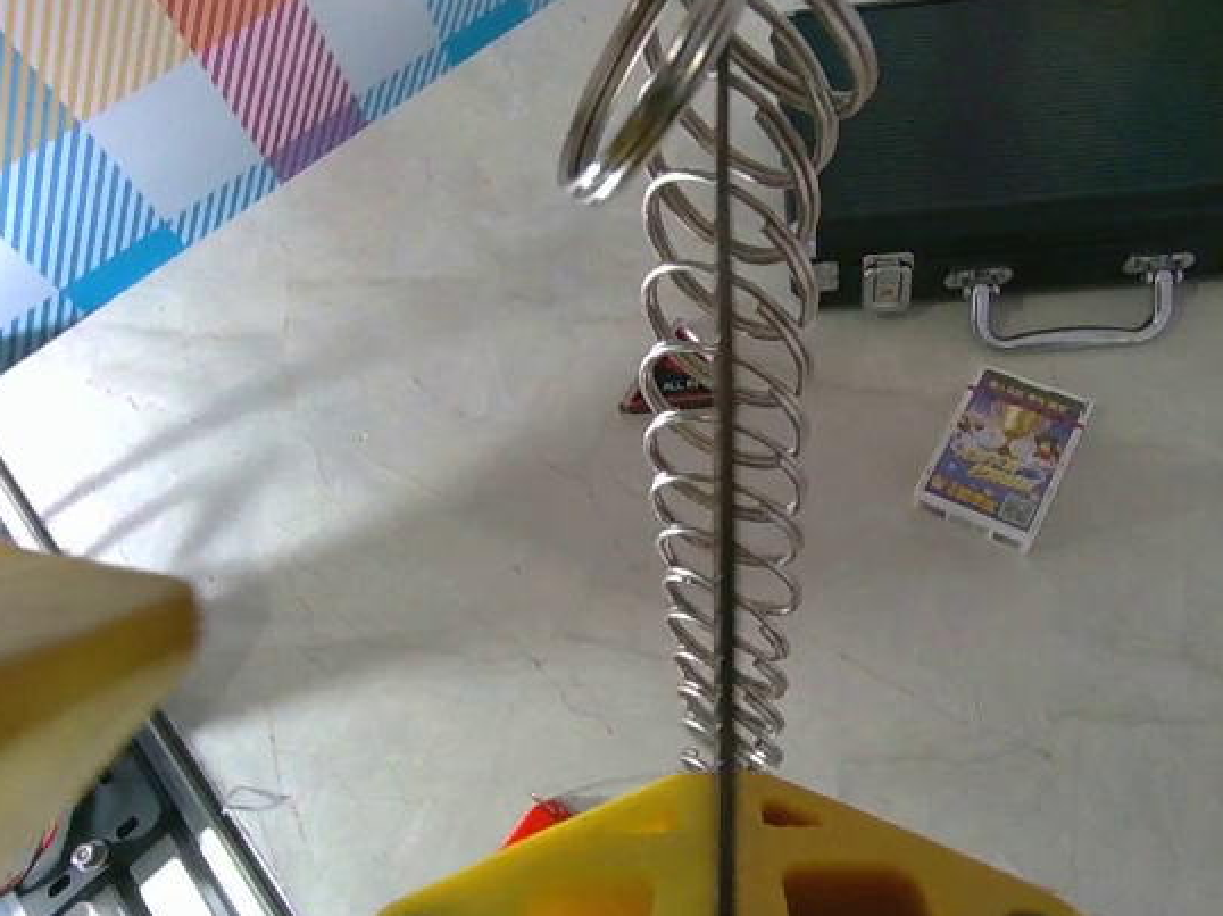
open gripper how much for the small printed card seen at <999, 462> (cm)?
5.9
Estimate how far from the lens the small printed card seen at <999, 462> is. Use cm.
44.0
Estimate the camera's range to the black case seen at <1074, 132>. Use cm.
47.9
